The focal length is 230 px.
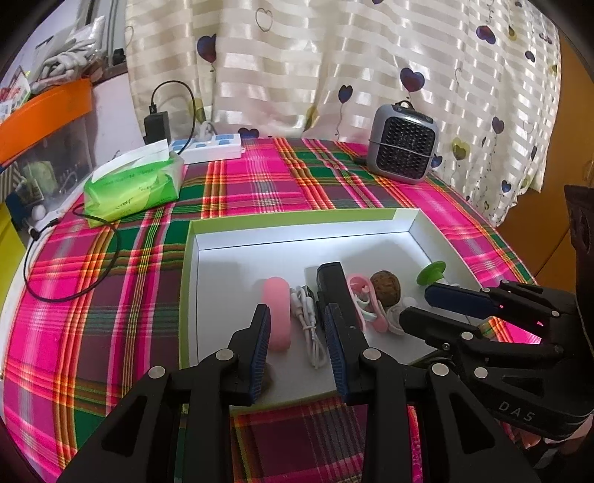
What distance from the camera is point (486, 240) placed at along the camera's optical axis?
0.284 m

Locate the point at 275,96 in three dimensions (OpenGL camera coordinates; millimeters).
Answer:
(-44, 317, -384)

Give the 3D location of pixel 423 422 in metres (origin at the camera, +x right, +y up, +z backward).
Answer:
(0.044, -0.059, -0.054)

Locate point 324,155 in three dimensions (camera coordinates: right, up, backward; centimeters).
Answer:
(5.3, 18.7, -41.3)

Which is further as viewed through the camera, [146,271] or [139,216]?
[139,216]

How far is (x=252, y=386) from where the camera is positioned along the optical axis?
68mm

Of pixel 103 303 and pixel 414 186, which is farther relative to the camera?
pixel 414 186

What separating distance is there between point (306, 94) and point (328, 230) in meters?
0.352

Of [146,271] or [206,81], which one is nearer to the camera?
[146,271]

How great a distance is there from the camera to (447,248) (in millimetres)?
201

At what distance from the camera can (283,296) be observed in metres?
0.149

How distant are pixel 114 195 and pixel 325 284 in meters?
0.266

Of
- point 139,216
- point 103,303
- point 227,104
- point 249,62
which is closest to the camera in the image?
point 103,303

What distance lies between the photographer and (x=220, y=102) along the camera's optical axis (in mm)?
364

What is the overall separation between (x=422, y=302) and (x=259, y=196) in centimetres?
22.1

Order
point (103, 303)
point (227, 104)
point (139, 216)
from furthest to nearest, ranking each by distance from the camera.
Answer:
point (227, 104), point (139, 216), point (103, 303)

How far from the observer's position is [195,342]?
0.133m

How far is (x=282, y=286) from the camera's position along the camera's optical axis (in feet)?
0.503

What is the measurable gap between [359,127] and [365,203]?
11.51 inches

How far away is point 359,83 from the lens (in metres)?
0.381

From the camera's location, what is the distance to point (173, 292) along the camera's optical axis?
16.7cm

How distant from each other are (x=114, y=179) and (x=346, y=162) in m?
0.386

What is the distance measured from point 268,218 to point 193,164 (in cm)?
23.3
